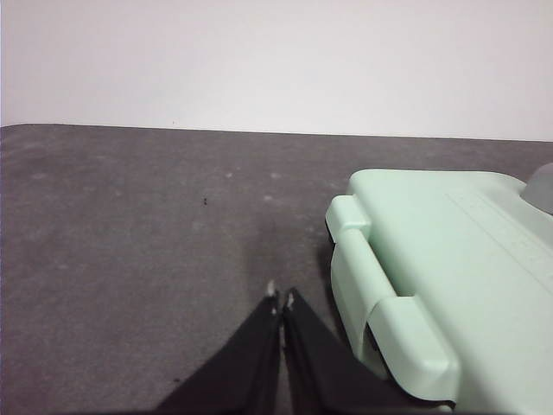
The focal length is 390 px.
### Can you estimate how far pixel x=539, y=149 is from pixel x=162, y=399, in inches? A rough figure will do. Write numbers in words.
Thirty-one inches.

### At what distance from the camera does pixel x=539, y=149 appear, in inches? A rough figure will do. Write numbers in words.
Twenty-nine inches.

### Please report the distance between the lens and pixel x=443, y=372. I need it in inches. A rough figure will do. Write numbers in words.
Seven inches.

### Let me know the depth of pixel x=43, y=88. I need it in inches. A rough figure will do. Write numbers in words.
Twenty-five inches.

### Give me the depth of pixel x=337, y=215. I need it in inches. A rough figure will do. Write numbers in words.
Twelve inches.

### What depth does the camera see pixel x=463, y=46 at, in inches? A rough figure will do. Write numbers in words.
Twenty-seven inches.

